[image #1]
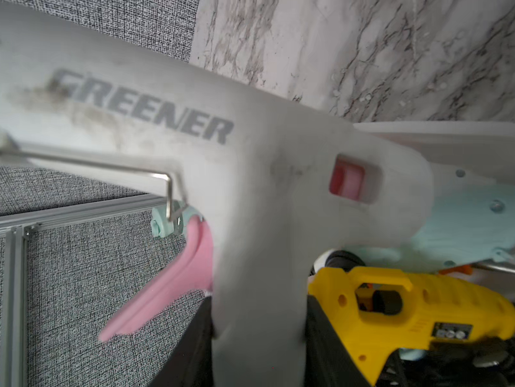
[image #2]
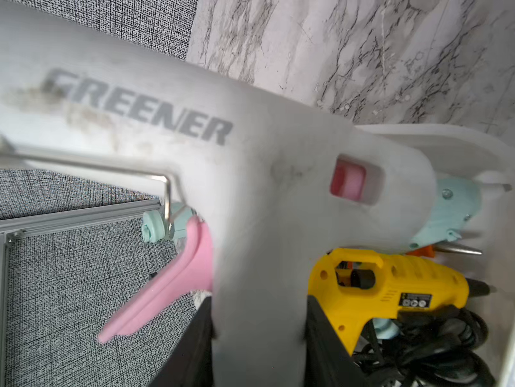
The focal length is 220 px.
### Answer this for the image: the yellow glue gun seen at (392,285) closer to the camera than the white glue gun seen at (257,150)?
no

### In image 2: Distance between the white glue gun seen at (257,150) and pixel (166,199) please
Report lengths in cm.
It's about 3.0 centimeters.

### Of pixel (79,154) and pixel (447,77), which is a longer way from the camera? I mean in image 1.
Probably pixel (447,77).

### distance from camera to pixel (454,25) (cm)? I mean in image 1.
I'd estimate 14.2 centimeters.

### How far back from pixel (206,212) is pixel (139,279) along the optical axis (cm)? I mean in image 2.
Depth difference is 56.0 centimeters.

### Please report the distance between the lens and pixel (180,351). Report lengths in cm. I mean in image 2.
Close to 6.6 centimeters.

